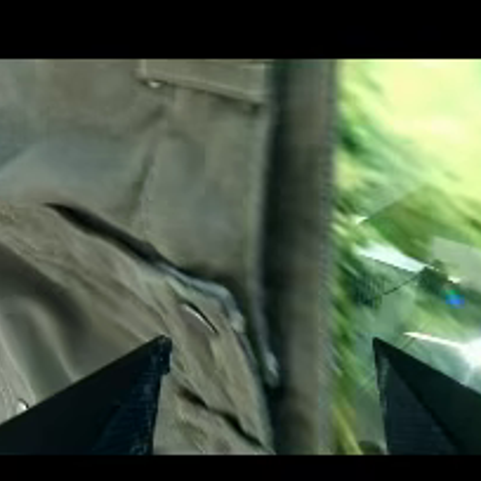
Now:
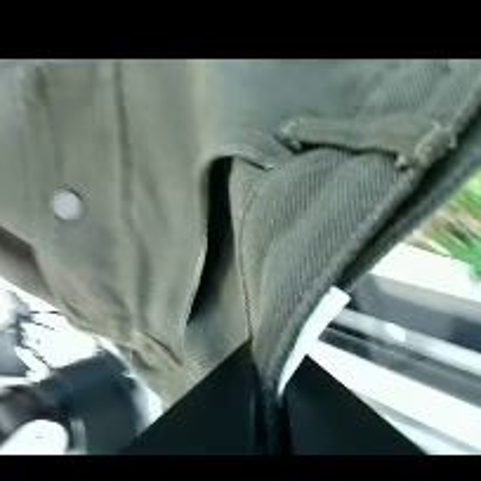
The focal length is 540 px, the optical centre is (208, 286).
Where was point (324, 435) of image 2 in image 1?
on the gripper
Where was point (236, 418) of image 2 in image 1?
on the gripper
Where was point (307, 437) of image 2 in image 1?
on the gripper
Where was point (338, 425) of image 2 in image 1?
on the gripper
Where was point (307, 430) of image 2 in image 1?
on the gripper
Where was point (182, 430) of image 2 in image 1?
on the gripper
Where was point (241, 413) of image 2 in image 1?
on the gripper
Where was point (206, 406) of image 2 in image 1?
on the gripper
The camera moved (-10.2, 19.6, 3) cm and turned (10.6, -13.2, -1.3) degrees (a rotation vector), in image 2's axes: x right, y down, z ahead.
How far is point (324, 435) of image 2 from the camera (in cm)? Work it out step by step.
Same point in image 1: it moves with the camera, so can't triangulate
Estimated depth ≈ 10.6 cm
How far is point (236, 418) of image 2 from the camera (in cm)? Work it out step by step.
Same point in image 1: it moves with the camera, so can't triangulate
Estimated depth ≈ 11.3 cm
